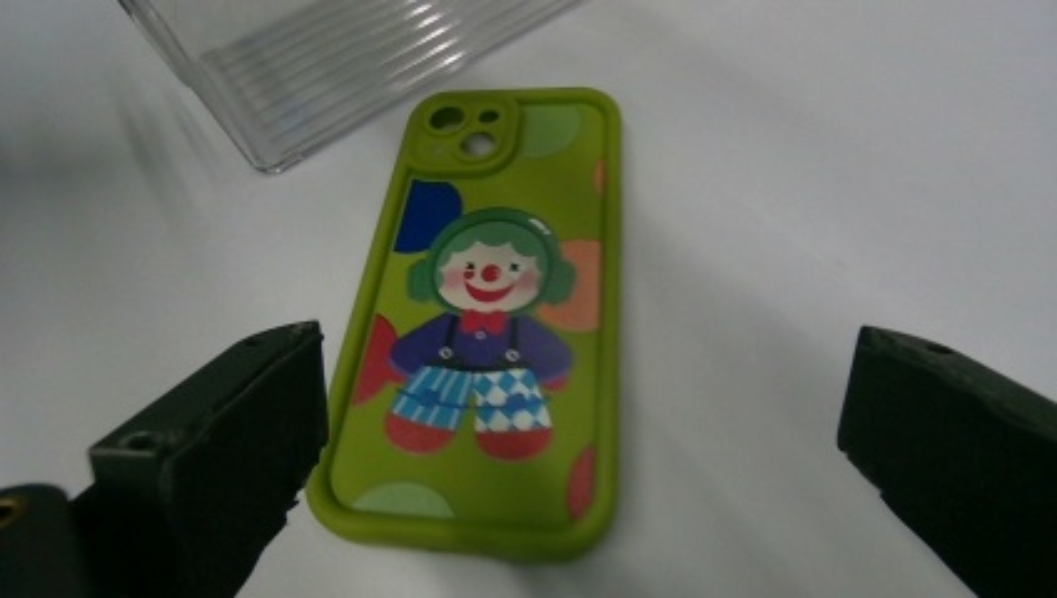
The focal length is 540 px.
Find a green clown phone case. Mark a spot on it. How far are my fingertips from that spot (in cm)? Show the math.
Where the fingertips would meet: at (570, 330), depth ≈ 11.2 cm
Green clown phone case: at (467, 467), depth ≈ 13.0 cm
Ahead = object depth − fingertip depth = 13.0 − 11.2 = 1.8 cm
Right of the fingertips ≈ -2.3 cm
Down from the fingertips ≈ 3.4 cm
Distance = √(ahead² + right² + down²) = √(1.8² + (-2.3)² + 3.4²) = 4.5 cm
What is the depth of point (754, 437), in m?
0.137
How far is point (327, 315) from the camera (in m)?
0.170
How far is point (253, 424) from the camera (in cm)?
6.6
